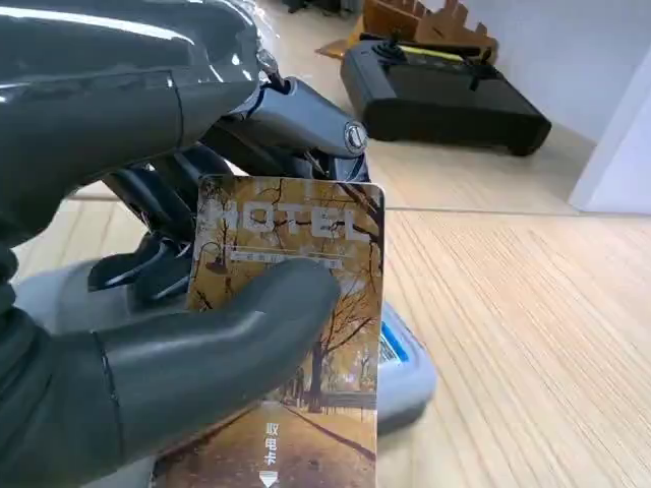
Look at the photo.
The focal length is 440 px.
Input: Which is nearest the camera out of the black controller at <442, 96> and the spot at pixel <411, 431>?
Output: The spot at pixel <411, 431>.
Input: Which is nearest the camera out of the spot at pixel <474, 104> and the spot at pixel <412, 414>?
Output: The spot at pixel <412, 414>.
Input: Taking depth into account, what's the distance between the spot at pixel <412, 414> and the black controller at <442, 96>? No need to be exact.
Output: Roughly 28 cm.
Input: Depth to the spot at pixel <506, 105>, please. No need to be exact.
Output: Roughly 36 cm.
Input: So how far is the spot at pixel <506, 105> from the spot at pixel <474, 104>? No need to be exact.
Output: Roughly 3 cm.
